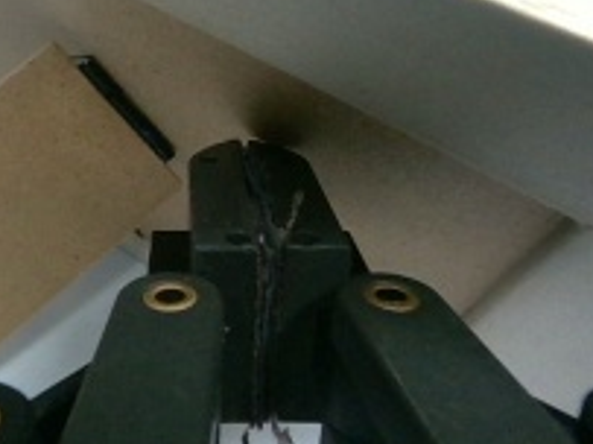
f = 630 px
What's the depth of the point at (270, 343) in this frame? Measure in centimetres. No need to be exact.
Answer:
Roughly 9cm.
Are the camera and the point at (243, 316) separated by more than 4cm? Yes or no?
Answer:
Yes.
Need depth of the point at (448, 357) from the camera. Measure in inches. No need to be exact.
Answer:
Roughly 3in.
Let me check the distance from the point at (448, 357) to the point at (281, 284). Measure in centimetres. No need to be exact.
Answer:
Roughly 2cm.
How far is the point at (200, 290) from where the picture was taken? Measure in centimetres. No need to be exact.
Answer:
Roughly 7cm.
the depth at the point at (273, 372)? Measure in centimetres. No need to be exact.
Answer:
Roughly 9cm.
